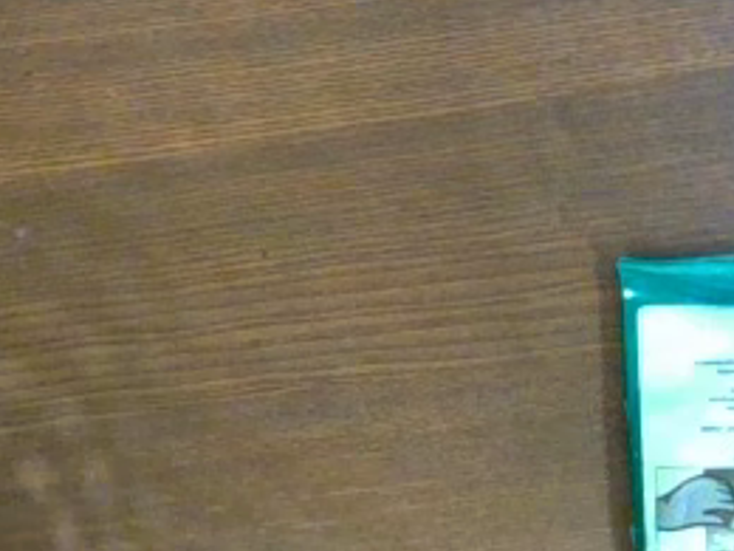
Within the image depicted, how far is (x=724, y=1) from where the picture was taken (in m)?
0.383

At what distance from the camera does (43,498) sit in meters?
0.378

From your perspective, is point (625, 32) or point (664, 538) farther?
point (625, 32)

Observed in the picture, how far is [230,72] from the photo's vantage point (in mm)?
393

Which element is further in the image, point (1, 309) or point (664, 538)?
point (1, 309)

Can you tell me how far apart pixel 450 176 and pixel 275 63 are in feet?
0.288

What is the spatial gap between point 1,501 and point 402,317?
186 millimetres

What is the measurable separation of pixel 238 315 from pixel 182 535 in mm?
94

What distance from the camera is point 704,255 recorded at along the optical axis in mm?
372

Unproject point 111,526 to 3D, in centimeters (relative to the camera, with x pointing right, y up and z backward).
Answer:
(-10.7, -10.5, -37.5)

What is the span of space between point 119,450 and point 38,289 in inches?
3.03

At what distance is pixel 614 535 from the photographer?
1.188 feet

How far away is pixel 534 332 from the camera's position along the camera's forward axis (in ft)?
1.224

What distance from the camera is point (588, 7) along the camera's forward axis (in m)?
0.386

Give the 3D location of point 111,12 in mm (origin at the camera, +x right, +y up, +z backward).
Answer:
(-109, 112, -399)

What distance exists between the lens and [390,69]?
0.389 metres

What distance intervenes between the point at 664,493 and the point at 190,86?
25.4 cm

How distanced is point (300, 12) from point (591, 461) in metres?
0.222

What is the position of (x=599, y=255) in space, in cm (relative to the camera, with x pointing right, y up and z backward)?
(9.4, 0.8, -37.5)

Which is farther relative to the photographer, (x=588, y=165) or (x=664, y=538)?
(x=588, y=165)

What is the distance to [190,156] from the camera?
0.390 meters
